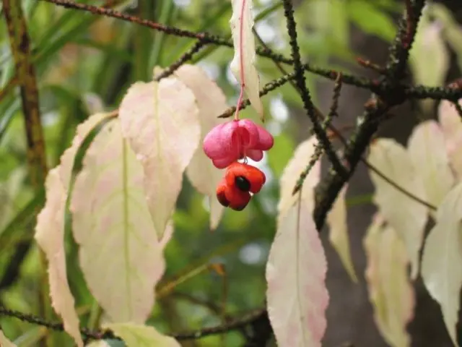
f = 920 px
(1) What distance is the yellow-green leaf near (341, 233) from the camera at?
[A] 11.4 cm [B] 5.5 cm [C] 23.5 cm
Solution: [C]
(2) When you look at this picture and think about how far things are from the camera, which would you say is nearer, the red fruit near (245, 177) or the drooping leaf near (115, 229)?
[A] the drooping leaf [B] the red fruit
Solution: [B]
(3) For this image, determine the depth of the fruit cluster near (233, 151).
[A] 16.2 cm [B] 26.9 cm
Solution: [A]
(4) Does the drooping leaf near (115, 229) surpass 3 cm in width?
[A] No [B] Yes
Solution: [A]
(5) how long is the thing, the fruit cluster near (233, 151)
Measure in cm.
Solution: 1.6 cm.
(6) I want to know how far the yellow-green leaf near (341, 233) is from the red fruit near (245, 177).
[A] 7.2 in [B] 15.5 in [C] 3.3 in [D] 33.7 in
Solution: [C]
